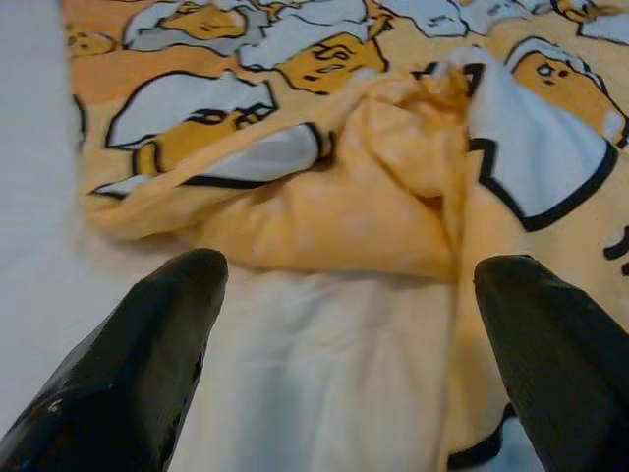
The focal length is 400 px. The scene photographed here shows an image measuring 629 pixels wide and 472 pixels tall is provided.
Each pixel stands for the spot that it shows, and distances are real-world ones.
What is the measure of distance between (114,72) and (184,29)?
0.118 metres

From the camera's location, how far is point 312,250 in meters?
0.215

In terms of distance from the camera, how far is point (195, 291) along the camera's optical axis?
8.4 cm

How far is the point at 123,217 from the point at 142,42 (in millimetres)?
294

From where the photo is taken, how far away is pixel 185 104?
33.3 cm

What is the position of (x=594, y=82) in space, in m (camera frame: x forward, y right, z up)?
(0.352, 0.243, 0.136)

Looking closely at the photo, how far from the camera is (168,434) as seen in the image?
0.071 m

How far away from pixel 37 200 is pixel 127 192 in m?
0.075

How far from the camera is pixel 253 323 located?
0.207 metres

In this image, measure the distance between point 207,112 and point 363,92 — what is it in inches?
5.63

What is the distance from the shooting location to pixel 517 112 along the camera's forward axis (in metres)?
0.199

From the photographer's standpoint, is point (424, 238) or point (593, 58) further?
point (593, 58)

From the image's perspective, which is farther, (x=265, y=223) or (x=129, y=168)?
(x=129, y=168)

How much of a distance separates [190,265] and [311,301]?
130mm

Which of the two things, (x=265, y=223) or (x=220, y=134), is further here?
(x=220, y=134)

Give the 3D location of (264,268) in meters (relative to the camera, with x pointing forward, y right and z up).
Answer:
(0.225, -0.029, -0.018)

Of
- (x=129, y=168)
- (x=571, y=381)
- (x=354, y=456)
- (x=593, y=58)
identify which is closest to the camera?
(x=571, y=381)

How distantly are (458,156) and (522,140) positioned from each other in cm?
3.4

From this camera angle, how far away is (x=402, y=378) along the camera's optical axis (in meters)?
0.192

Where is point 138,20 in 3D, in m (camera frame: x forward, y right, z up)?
(0.475, -0.212, 0.257)

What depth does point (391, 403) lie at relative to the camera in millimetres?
185

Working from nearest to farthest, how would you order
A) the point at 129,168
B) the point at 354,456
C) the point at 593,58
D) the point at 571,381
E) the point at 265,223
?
the point at 571,381
the point at 354,456
the point at 265,223
the point at 129,168
the point at 593,58

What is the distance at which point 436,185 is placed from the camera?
0.188 metres
